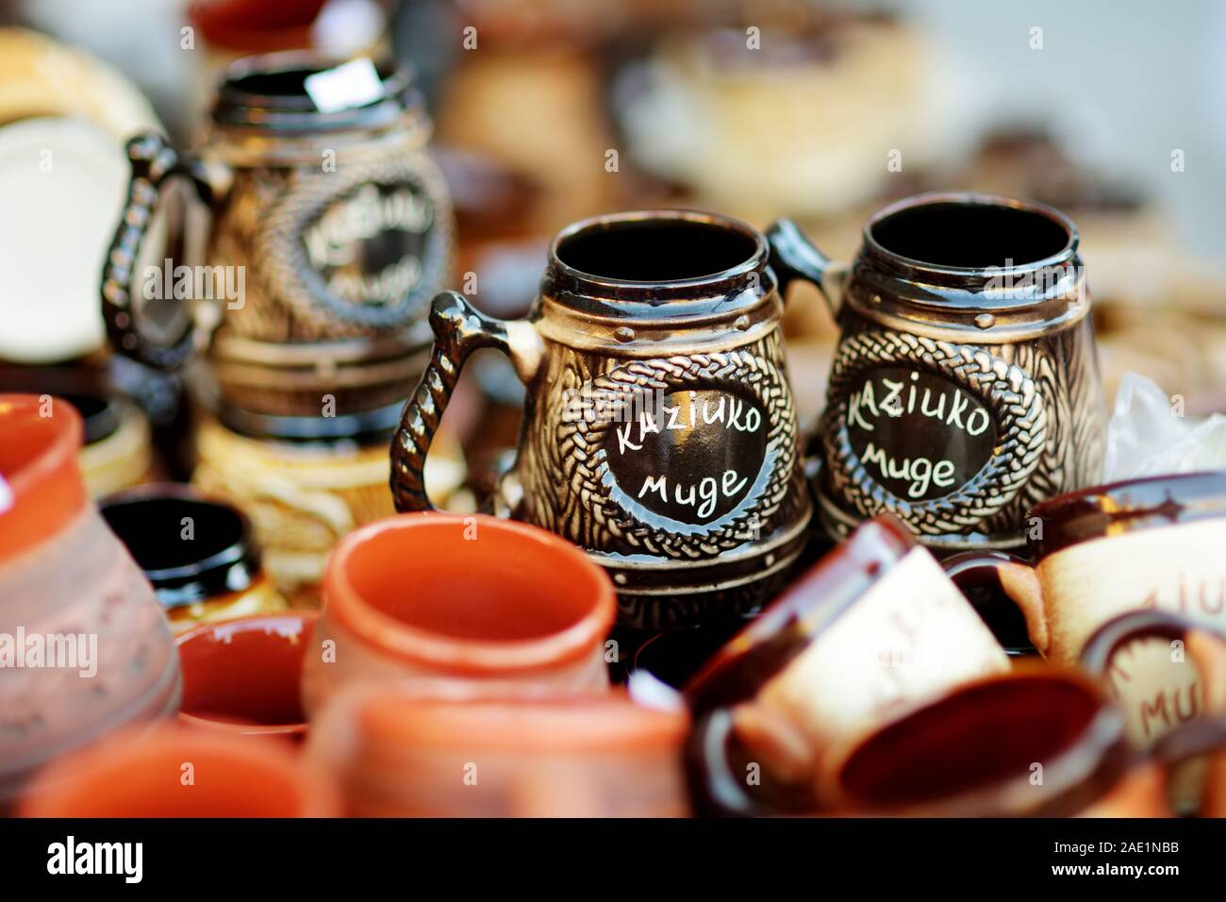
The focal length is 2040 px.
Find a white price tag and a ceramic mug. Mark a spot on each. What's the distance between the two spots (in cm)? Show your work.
White price tag: pixel (344, 86), depth ≈ 79.6 cm
Ceramic mug: pixel (952, 760), depth ≈ 53.4 cm
Offset in the image plane ≈ 29.6 cm
Depth offset = 79.6 − 53.4 = 26.2 cm
Straight-line distance = √(offset in the image plane² + depth offset²) = √(29.6² + 26.2²) = 39.5 cm
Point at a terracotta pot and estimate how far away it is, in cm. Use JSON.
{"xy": [503, 755], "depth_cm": 49.2}
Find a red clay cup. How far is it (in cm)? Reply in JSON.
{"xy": [180, 779], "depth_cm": 49.6}
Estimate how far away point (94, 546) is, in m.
0.558
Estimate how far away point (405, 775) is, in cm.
49.6
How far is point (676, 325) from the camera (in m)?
0.618
